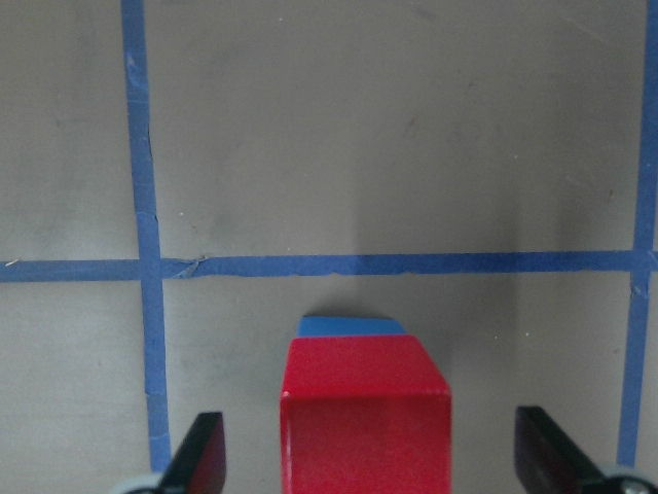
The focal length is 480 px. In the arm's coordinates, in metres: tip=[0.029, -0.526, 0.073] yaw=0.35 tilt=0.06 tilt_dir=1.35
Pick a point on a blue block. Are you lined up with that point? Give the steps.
Blue block: pixel (351, 327)
Where the gripper would land: (366, 419)
Offset right in the picture ≈ -0.001 m
Offset up in the picture ≈ 0.018 m
Picture right, in the arm's axes = (cos(yaw), sin(yaw)) = (cos(0.35), sin(0.35)) = (0.939, 0.343)
Picture up, in the arm's axes = (-sin(yaw), cos(yaw)) = (-0.343, 0.939)
Move = offset right × picture right + offset up × picture up = -0.001 × (0.939, 0.343) + 0.018 × (-0.343, 0.939) = (-0.007, 0.017) m
Target = tip + move = (0.029, -0.526) + (-0.007, 0.017) = (0.022, -0.509) m
Distance to move = √((-0.007)² + 0.017²) = 0.018 m
Lined up (within 0.02 m)? 0.018 < 0.02, so yes
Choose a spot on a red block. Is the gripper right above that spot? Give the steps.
Red block: pixel (366, 422)
Where the gripper would land: (366, 419)
Offset right in the picture ≈ -0.002 m
Offset up in the picture ≈ 0.008 m
Picture right, in the arm's axes = (cos(yaw), sin(yaw)) = (cos(0.35), sin(0.35)) = (0.939, 0.343)
Picture up, in the arm's axes = (-sin(yaw), cos(yaw)) = (-0.343, 0.939)
Move = offset right × picture right + offset up × picture up = -0.002 × (0.939, 0.343) + 0.008 × (-0.343, 0.939) = (-0.005, 0.007) m
Target = tip + move = (0.029, -0.526) + (-0.005, 0.007) = (0.024, -0.519) m
Distance to move = √((-0.005)² + 0.007²) = 0.009 m
Lined up (within 0.02 m)? 0.009 < 0.02, so yes
